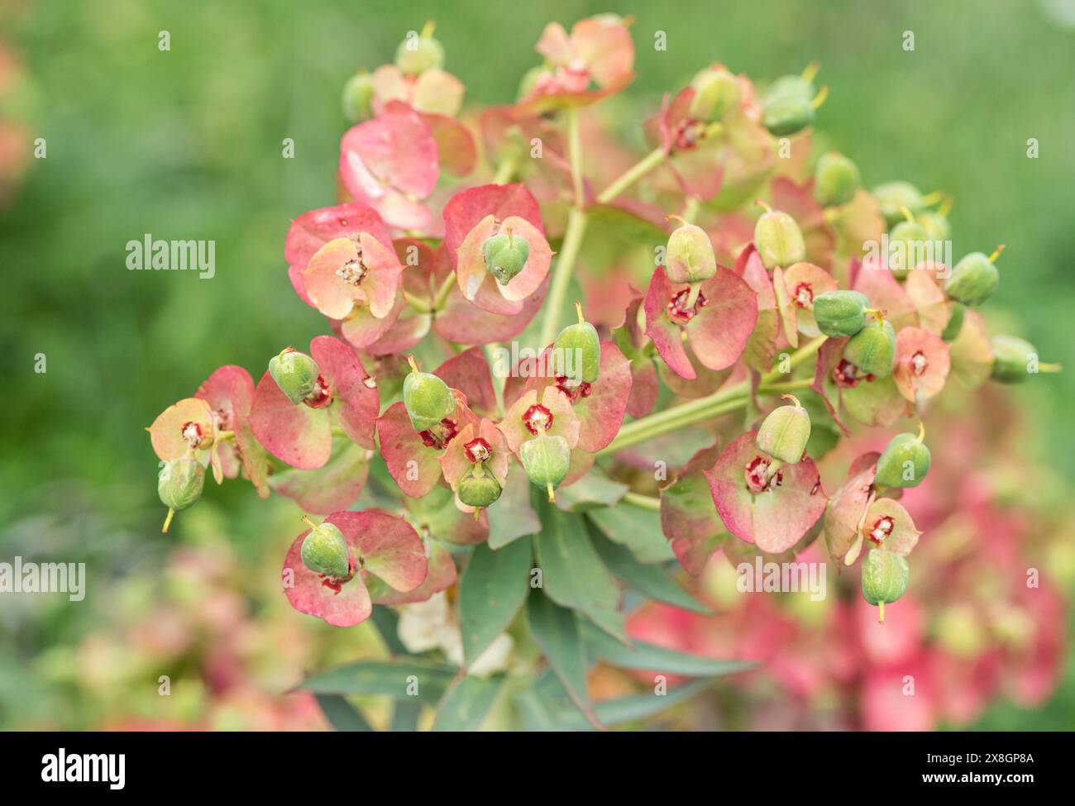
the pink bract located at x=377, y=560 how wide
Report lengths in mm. 12 mm
